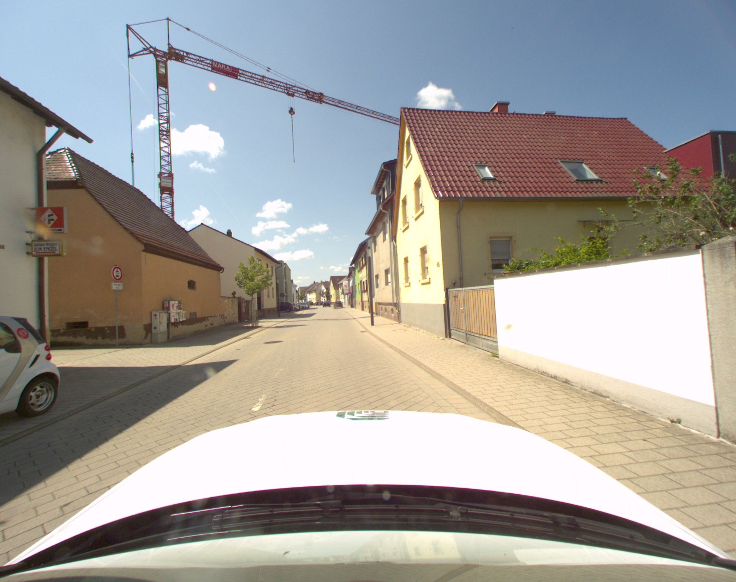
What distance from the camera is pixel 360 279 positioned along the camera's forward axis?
42.3 m

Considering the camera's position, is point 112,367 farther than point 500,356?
Yes

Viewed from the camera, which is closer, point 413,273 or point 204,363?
point 204,363

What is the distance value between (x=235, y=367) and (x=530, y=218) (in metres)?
11.2

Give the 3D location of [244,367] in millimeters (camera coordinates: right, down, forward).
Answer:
(-2985, 1819, 7808)

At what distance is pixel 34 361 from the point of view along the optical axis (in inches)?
186

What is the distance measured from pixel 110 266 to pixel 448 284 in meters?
13.8

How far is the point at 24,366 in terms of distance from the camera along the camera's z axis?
15.3 feet

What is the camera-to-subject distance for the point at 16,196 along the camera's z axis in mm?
8117

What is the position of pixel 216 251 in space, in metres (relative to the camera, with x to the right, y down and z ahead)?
(-15.51, -3.97, 32.80)

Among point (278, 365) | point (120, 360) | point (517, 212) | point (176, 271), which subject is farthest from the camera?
point (176, 271)

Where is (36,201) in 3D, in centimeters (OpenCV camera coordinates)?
(-915, -244, 866)

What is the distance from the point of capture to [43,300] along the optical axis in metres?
8.66

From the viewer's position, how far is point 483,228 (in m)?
11.8

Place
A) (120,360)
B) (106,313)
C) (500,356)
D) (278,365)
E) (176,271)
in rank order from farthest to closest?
1. (176,271)
2. (106,313)
3. (120,360)
4. (278,365)
5. (500,356)

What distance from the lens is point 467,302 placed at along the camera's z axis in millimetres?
9460

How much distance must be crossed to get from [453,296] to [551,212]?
5204 mm

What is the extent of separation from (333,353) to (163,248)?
10.8 meters

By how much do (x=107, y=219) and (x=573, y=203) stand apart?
1885cm

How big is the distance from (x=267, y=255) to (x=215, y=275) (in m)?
14.9

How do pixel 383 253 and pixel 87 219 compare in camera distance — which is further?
pixel 383 253

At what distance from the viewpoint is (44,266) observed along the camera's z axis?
28.8 ft

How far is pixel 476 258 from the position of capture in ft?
38.5
